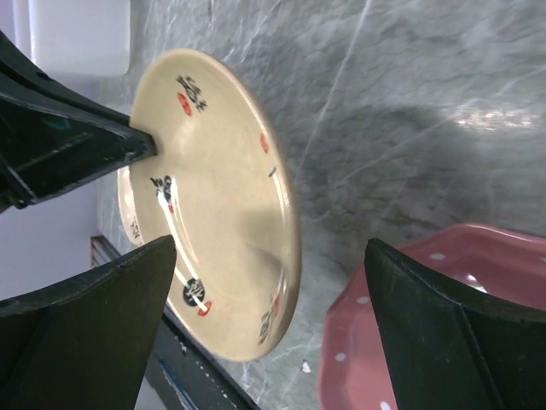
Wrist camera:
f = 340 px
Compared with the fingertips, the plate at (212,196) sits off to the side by 3 centimetres left.
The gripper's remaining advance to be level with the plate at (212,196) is 3 centimetres.
